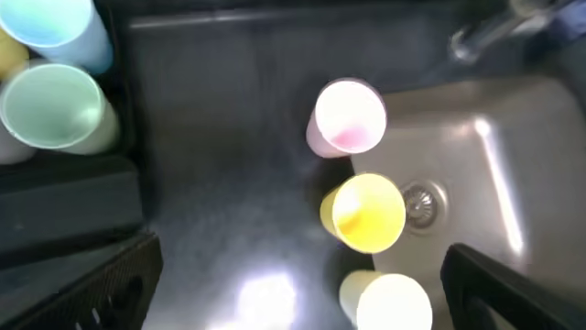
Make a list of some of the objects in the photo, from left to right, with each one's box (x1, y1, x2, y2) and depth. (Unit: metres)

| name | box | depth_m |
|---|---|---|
| light blue cup | [0, 0, 113, 74] | 0.271 |
| light green cup | [0, 63, 119, 155] | 0.269 |
| black plastic tray | [0, 2, 136, 177] | 0.319 |
| pink cup | [307, 78, 386, 158] | 0.351 |
| yellow cup | [320, 173, 406, 253] | 0.341 |
| white cup | [339, 270, 432, 330] | 0.277 |
| stainless steel sink | [353, 76, 586, 330] | 0.443 |
| metal faucet | [450, 0, 573, 64] | 0.431 |

